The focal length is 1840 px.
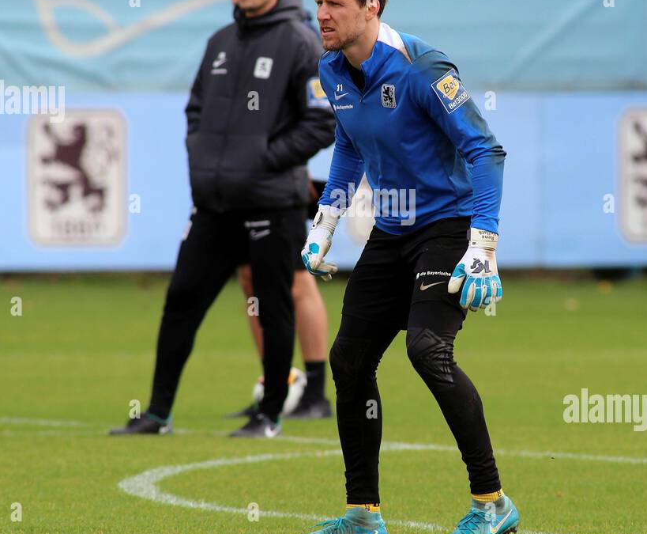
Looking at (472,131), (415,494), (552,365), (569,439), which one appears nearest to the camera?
(472,131)

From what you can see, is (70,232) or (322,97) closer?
(322,97)

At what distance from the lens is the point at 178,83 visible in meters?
19.6

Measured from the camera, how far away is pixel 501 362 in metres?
12.9

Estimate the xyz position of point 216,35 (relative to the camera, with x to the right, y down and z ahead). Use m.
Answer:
(-0.57, -1.23, 9.79)

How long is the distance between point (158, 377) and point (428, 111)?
3.60 metres

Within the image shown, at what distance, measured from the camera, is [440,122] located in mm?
6329

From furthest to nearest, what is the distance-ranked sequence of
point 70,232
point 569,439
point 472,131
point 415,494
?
point 70,232, point 569,439, point 415,494, point 472,131

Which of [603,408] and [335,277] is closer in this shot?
[603,408]

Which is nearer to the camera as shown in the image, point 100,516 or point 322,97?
point 100,516

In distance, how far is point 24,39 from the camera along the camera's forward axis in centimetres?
1961

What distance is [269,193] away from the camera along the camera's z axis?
950 cm

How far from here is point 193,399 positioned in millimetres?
11146

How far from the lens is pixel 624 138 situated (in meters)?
19.3

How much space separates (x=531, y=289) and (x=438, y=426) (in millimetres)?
9932

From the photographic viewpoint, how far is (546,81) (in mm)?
19808

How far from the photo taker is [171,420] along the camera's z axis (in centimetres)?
993

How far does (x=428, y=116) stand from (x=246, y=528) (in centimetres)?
171

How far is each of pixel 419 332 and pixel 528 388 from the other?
5188 millimetres

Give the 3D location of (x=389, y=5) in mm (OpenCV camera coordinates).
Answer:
(702, -2769, 19467)

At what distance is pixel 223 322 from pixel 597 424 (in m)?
6.84

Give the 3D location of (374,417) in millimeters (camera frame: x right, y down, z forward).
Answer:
(182, 539, 6627)

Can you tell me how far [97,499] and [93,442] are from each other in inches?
67.3
